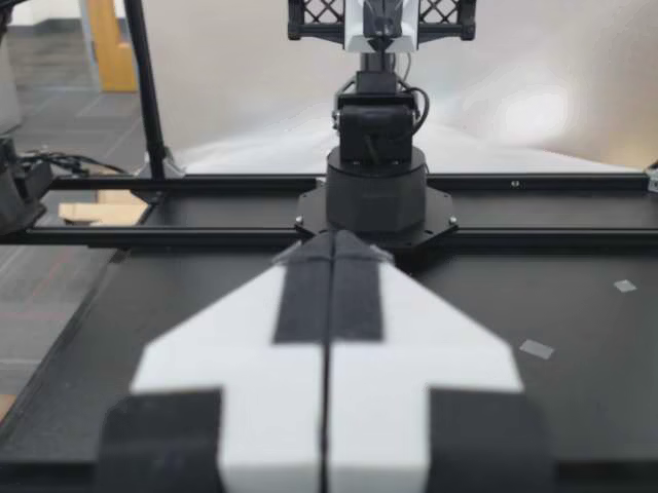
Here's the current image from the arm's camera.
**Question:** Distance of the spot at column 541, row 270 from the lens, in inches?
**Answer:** 30.2 in

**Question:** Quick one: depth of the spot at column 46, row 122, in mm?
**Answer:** 3550 mm

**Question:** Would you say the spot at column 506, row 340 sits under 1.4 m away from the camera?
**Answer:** yep

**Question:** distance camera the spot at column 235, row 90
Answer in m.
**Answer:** 1.012 m

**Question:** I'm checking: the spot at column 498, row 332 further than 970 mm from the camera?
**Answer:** nope

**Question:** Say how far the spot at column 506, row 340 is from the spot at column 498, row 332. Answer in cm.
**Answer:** 1.5 cm

